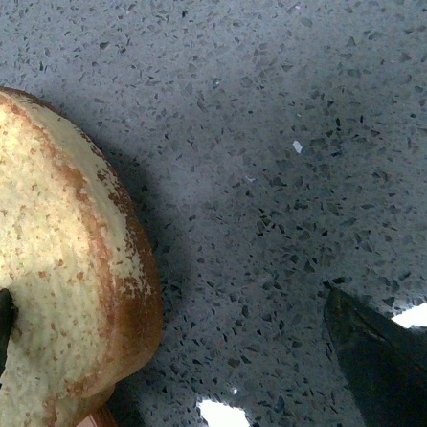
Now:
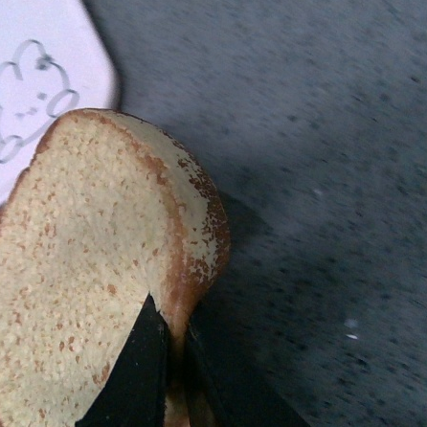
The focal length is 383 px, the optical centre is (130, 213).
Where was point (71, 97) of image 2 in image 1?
out of view
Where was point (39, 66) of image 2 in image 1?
out of view
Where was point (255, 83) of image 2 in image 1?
[65, 12]
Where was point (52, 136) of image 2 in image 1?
moved
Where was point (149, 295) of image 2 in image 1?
moved
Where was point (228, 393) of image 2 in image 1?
on the gripper
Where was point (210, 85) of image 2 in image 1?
[23, 19]
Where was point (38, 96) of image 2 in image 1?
out of view
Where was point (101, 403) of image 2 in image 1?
on the gripper
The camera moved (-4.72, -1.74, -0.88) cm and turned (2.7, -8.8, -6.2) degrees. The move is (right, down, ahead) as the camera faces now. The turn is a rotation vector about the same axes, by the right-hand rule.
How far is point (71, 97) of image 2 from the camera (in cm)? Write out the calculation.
In image 1: out of view, so can't triangulate
Estimated depth ≈ 21.4 cm
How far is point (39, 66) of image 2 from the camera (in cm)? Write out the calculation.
In image 1: out of view, so can't triangulate
Estimated depth ≈ 23.4 cm
